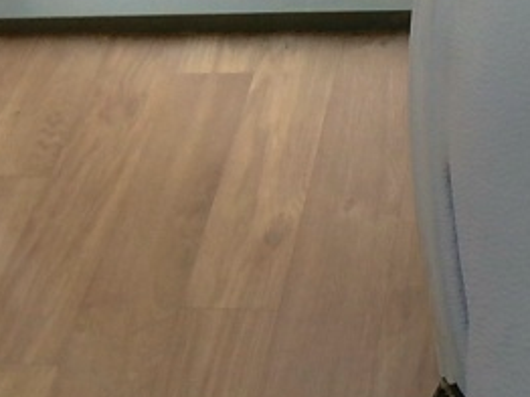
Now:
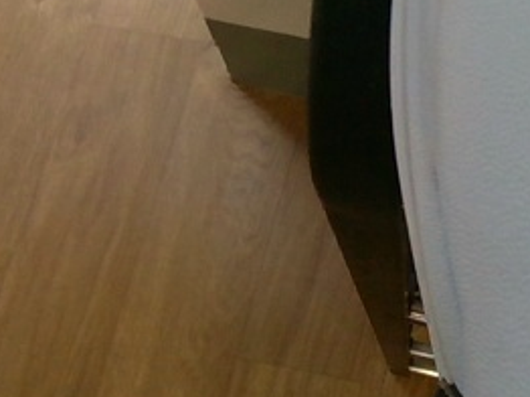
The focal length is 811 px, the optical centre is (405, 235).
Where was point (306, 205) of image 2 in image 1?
out of view
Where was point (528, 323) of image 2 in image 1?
moved
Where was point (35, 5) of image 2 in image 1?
[344, 212]
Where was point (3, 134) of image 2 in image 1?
[333, 320]
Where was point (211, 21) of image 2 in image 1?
hidden
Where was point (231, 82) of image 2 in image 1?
hidden
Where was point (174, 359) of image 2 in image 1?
out of view
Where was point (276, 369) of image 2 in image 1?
out of view
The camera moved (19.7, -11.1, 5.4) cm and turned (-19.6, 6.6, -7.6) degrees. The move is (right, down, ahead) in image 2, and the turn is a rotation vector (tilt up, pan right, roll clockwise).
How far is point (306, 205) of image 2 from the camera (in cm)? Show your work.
In image 1: out of view, so can't triangulate
Depth ≈ 67.8 cm
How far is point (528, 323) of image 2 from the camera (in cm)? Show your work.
In image 1: it moved, so can't triangulate
Depth ≈ 7.1 cm
